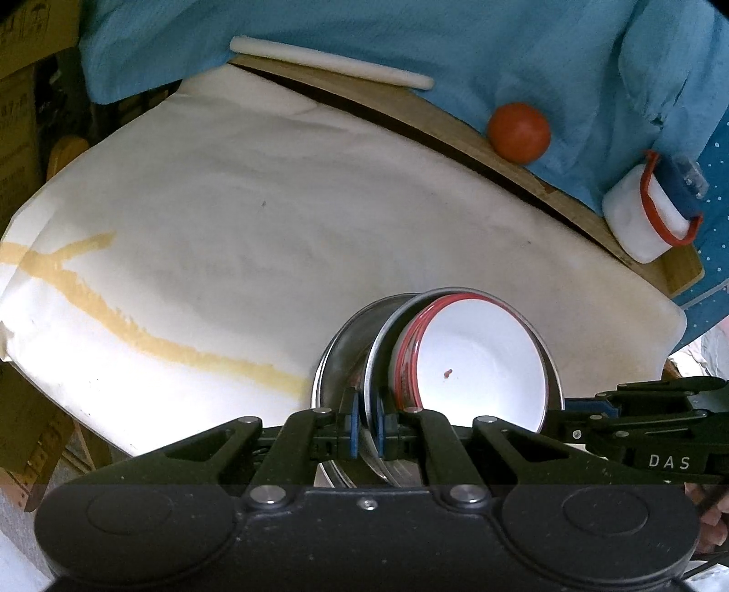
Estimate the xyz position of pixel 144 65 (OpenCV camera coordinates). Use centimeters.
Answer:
(-20.5, -22.3, 19.5)

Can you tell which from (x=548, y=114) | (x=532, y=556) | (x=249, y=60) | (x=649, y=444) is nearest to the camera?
(x=532, y=556)

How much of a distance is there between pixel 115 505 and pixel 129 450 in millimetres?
145

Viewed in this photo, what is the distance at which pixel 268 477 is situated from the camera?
0.066m

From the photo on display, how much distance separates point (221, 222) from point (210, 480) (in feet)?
0.747

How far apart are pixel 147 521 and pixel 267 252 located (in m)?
0.224

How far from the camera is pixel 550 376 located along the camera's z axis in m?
0.181

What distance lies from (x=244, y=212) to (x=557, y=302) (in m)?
0.327

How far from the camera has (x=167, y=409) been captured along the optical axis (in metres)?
0.168

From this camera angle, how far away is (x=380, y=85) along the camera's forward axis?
315 millimetres

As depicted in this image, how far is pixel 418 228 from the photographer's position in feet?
1.038

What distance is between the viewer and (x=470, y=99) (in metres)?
0.333

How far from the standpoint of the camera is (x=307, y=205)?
11.15 inches

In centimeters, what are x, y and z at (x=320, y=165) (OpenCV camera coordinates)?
(-4.9, -14.3, 31.1)

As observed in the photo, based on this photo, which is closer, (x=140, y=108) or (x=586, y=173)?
(x=140, y=108)

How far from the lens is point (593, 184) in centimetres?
36.2

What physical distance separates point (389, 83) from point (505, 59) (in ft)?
0.440

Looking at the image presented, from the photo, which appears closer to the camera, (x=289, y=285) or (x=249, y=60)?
(x=289, y=285)

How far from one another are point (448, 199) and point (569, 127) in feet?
0.592

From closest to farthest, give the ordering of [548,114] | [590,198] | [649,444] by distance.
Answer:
[649,444]
[548,114]
[590,198]

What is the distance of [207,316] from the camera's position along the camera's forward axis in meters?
0.207

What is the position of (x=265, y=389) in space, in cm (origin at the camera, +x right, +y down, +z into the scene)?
(-6.4, 4.8, 19.9)

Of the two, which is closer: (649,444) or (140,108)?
(649,444)
